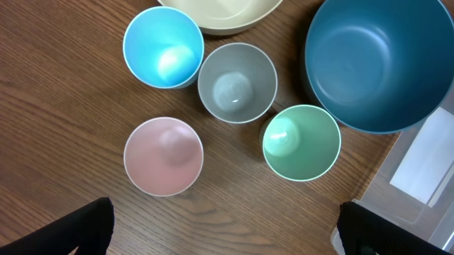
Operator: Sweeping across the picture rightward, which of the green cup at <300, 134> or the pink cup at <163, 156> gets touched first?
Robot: the pink cup
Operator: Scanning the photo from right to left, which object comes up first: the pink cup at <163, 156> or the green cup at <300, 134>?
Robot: the green cup
